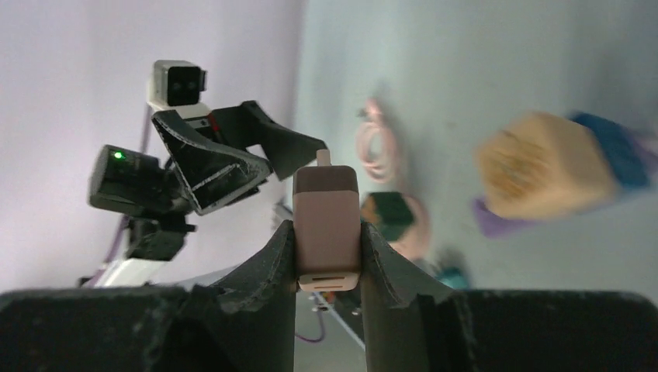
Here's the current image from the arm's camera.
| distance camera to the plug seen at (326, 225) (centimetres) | 12.6 |
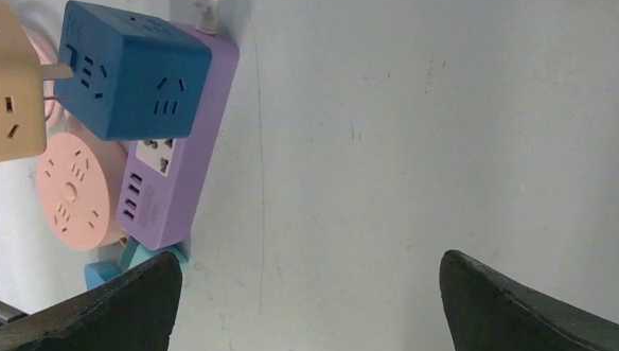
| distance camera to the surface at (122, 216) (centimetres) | 34.8 |
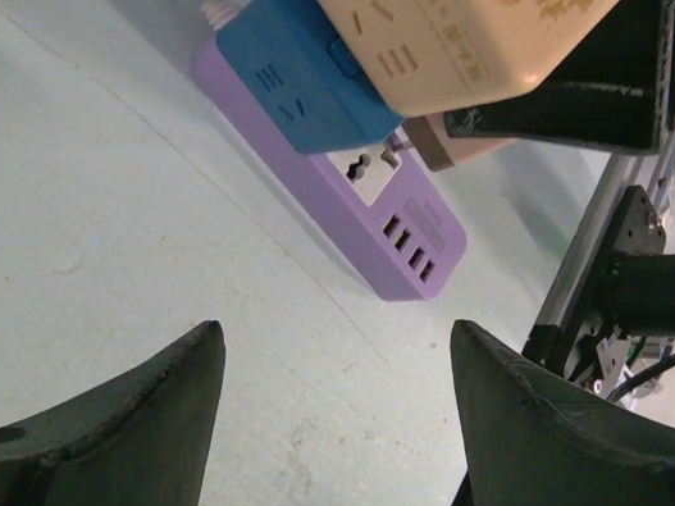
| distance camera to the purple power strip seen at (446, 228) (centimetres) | 28.4 |
